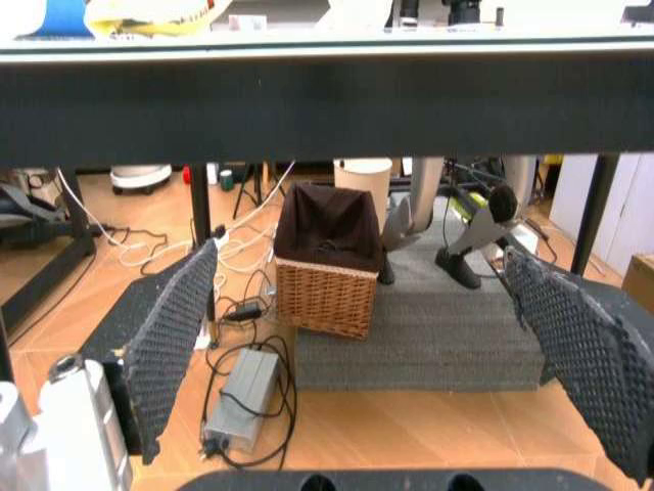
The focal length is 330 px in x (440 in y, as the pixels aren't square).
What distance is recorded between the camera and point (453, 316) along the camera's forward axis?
111.1 cm

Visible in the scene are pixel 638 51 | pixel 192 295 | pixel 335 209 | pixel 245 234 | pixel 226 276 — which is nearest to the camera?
pixel 192 295

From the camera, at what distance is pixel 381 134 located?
0.568 ft

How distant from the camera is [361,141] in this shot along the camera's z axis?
175 millimetres

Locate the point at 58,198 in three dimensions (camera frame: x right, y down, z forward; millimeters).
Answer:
(-1636, -199, 1996)

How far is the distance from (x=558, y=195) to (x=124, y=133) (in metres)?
2.196

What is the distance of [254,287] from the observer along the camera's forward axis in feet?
4.729

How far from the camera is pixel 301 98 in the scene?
161 millimetres

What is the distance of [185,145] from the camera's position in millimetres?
175

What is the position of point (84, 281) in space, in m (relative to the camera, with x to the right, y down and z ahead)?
(-1.099, 0.134, 1.482)

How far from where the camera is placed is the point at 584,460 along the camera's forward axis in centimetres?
85.9

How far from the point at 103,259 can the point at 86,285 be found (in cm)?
19.0

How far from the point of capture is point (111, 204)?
2.136m

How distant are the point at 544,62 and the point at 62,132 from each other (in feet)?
0.794

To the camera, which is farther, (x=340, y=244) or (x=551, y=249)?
(x=551, y=249)

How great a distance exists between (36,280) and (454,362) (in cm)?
162.6

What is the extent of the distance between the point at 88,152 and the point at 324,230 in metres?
1.163

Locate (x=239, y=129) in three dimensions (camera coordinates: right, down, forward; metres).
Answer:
(-0.044, -0.044, 0.170)

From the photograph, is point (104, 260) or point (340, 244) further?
point (104, 260)

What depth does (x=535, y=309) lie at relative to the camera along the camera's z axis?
84mm

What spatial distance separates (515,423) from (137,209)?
215.4cm

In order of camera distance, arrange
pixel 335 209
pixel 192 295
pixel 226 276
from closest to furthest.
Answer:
pixel 192 295, pixel 335 209, pixel 226 276

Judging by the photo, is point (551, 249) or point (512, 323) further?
point (551, 249)
